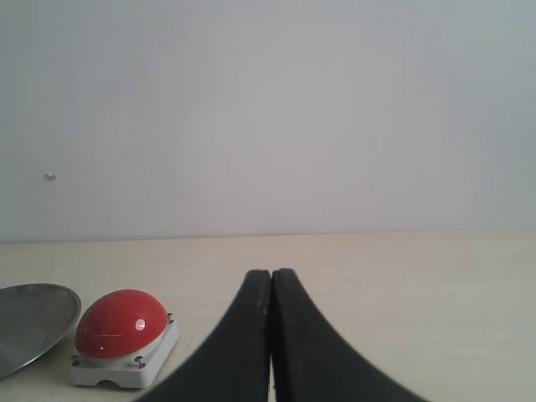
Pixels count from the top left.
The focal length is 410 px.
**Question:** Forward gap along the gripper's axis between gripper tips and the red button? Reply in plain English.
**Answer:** Roughly 23.5 cm.

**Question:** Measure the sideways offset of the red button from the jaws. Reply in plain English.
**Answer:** 13.4 cm to the left.

